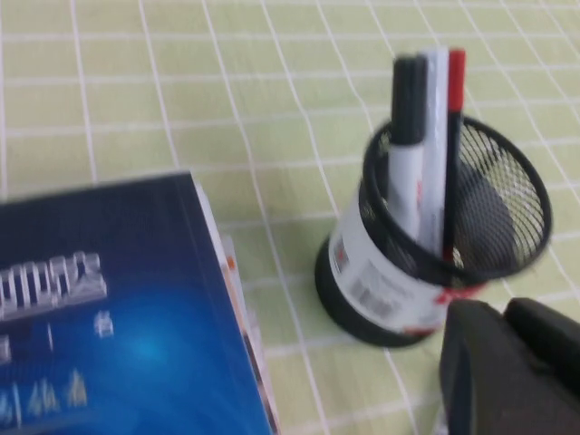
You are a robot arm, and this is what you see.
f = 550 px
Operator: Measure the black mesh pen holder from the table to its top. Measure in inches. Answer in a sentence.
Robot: The black mesh pen holder rises 3.9 inches from the table.
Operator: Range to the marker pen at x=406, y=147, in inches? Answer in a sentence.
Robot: The depth of the marker pen at x=406, y=147 is 9.9 inches.
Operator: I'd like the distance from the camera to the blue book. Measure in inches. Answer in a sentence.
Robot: The camera is separated from the blue book by 8.8 inches.
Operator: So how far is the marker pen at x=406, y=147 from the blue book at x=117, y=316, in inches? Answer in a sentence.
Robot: Taking depth into account, the marker pen at x=406, y=147 and the blue book at x=117, y=316 are 5.7 inches apart.
